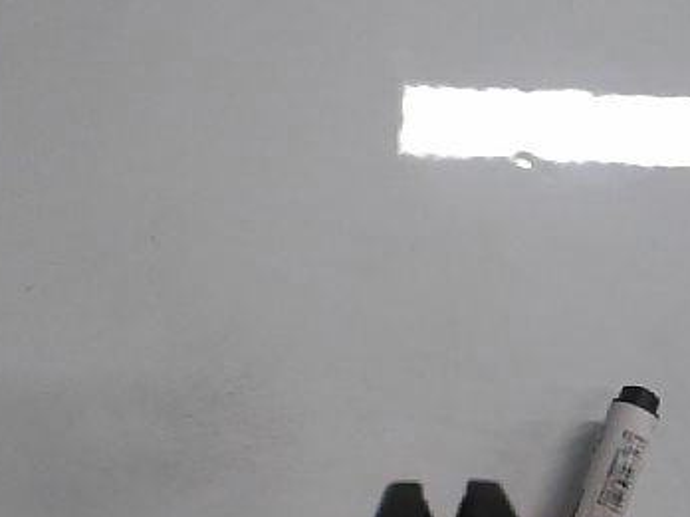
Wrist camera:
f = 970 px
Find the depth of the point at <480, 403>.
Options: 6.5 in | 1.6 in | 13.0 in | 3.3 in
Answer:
13.0 in
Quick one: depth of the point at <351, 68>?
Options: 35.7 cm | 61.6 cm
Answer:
35.7 cm
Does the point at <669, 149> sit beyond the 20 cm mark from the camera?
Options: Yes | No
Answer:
Yes
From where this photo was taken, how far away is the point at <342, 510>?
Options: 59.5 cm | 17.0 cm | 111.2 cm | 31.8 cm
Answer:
31.8 cm
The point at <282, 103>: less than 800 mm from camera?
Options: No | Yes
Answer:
Yes
